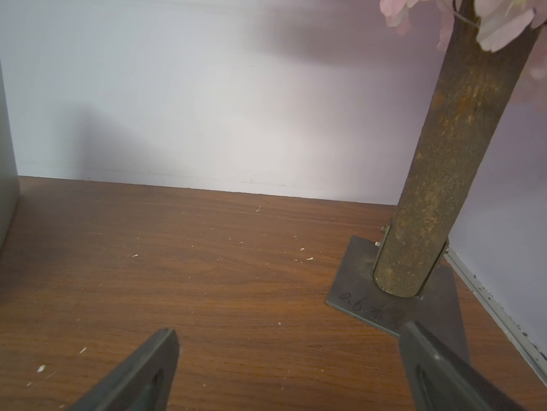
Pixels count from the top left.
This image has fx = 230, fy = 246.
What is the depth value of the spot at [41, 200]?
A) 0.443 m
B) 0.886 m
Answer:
A
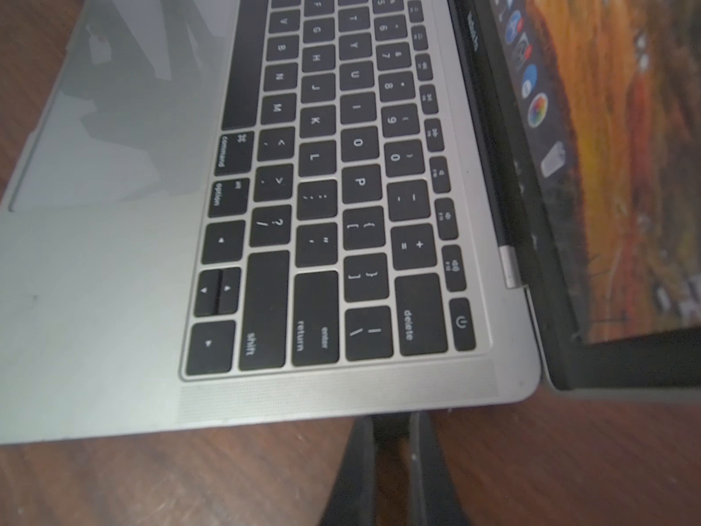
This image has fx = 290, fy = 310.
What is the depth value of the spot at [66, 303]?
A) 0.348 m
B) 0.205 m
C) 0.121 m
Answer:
C
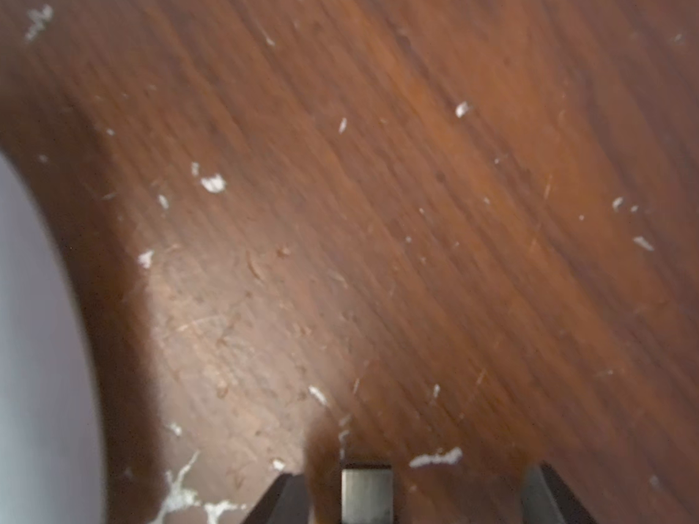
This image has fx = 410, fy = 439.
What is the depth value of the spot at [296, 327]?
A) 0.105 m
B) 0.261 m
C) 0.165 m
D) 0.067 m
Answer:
A
